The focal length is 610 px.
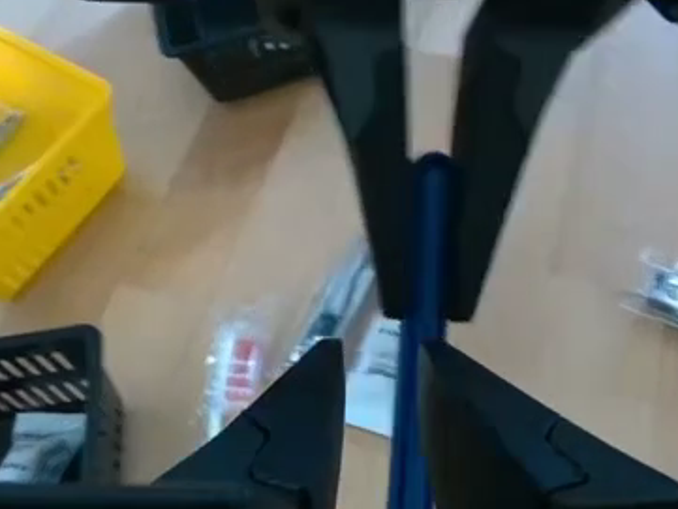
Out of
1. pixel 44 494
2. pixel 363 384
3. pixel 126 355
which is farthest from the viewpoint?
pixel 126 355

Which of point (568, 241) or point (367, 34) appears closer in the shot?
point (367, 34)

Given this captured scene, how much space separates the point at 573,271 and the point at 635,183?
55 mm

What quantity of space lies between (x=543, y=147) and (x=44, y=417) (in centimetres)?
25.4

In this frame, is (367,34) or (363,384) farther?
(363,384)

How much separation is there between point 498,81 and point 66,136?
20.7 centimetres

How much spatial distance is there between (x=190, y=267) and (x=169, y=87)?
0.118m

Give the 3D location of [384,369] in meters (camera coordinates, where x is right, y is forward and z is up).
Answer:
(0.018, 0.242, -0.045)

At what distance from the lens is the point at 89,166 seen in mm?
281

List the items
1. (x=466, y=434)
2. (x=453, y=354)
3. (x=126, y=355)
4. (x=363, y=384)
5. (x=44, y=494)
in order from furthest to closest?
(x=126, y=355)
(x=363, y=384)
(x=453, y=354)
(x=466, y=434)
(x=44, y=494)

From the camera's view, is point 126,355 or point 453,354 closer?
point 453,354

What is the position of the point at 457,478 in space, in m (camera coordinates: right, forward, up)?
(0.016, 0.082, -0.030)

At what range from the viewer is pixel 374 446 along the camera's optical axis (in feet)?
0.774

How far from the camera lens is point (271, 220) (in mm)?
290

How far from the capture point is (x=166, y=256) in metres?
0.287

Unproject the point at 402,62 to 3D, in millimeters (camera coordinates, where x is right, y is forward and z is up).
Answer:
(12, 113, 35)

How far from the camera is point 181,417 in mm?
249

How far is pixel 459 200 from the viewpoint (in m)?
0.118

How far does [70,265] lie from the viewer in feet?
0.955

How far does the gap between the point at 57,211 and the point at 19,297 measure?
4.7 cm

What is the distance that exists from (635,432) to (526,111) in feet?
0.543

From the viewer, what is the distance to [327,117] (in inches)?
12.49

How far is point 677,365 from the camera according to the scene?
0.238 m
